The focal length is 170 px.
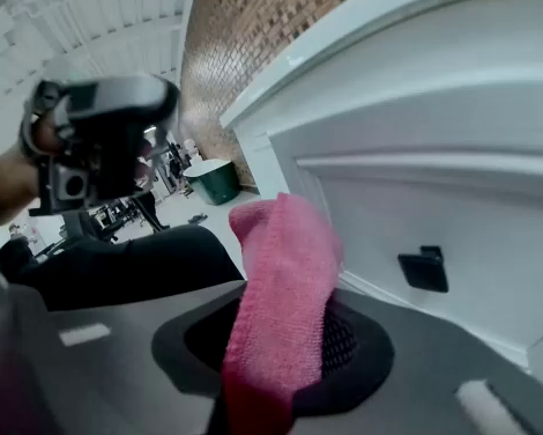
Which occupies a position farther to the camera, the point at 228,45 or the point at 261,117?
the point at 228,45

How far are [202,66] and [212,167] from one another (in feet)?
4.661

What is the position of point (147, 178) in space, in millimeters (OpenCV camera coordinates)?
(-118, -34, 142)

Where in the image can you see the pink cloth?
(279, 296)

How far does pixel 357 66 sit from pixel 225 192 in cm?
238.7

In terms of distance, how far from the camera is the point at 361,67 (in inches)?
8.16

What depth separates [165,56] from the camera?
2.252m

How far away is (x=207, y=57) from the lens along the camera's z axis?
142.0cm

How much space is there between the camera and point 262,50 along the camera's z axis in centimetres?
84.0

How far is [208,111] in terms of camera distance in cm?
223.7

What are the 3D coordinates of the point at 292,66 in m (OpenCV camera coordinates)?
(0.041, -0.296, 0.268)

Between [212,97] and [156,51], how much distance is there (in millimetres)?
1967

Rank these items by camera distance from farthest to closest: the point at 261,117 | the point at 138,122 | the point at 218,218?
the point at 218,218 → the point at 261,117 → the point at 138,122

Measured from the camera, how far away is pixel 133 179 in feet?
0.418

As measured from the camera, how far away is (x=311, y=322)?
7.2 cm

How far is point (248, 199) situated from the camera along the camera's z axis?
229.5 cm

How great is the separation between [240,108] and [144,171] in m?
0.494

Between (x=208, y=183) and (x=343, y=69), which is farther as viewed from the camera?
(x=208, y=183)
